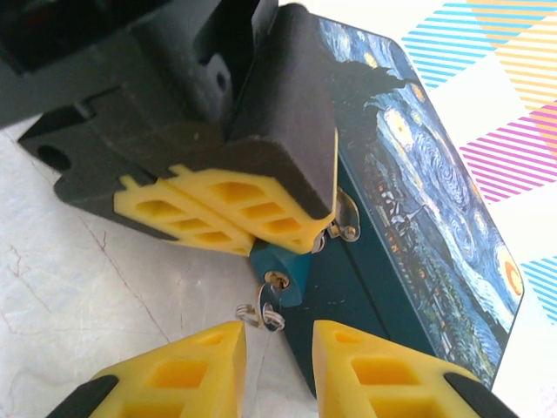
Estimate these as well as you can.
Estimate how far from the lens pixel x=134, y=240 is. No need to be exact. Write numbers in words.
fifteen centimetres
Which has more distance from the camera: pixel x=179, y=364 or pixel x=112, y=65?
pixel x=179, y=364
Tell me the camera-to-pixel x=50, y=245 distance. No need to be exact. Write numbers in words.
thirteen centimetres
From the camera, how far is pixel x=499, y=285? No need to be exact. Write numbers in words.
seventeen centimetres
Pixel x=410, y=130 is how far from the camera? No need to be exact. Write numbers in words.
eighteen centimetres
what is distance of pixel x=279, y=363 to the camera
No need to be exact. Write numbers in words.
seventeen centimetres
